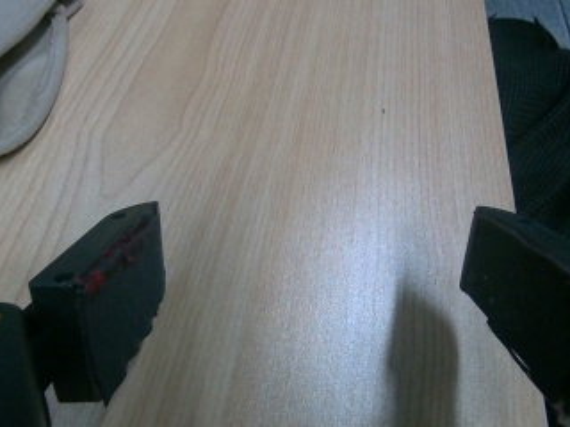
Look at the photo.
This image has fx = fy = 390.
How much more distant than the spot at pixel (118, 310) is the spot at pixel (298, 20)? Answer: My estimate is 0.100 m.
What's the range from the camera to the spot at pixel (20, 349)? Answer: The depth is 0.051 m.
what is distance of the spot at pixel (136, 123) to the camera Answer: It's 0.129 m away.
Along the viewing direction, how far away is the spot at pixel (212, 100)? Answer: 0.138 m or so.
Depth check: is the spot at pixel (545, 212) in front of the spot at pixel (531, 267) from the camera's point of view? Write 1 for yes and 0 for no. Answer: 0
